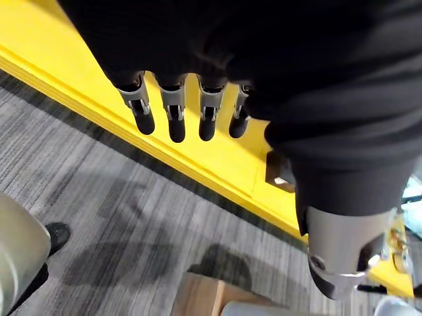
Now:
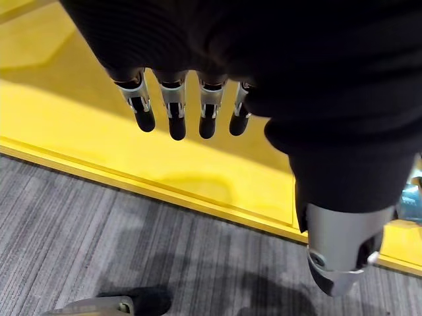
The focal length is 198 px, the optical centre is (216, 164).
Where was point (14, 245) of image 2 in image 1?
out of view
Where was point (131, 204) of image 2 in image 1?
[108, 156]
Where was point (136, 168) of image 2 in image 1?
[130, 117]
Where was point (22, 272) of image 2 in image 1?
out of view
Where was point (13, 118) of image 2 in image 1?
[14, 35]
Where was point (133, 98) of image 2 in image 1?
on the gripper
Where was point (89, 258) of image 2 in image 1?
[56, 196]
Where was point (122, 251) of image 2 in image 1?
[92, 196]
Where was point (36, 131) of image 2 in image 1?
[36, 53]
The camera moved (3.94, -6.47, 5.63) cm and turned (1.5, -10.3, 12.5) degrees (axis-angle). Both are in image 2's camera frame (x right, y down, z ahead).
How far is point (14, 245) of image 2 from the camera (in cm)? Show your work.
Match in image 1: out of view, so can't triangulate
Depth by eye ~ 45.9 cm
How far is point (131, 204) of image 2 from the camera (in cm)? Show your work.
Match in image 1: (108, 156)
Lens distortion: small
With the camera's turn undone = (108, 156) rotated by (-1.5, 10.3, -12.5) degrees = (151, 180)
Disparity in y = 180 - 204 = -24 px
Pixels from centre = 180 - 164 = 16 px
Depth = (focal length * move down - pixels from centre * move ahead) / disparity = (198 * (-6.47) - 16 * 5.63) / (-24) = (-1281.06 - 90.08) / (-24) = -1371.14 / (-24) = 57.1 cm
